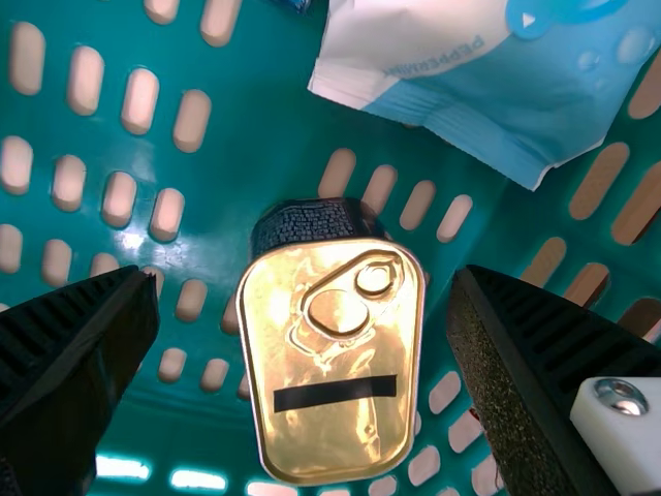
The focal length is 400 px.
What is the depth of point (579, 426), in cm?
6.3
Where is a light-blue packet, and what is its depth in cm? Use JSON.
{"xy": [485, 62], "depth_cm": 10.1}
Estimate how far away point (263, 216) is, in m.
0.157
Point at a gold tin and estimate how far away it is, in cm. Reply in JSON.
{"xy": [331, 357], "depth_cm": 13.0}
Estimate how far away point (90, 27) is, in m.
0.127
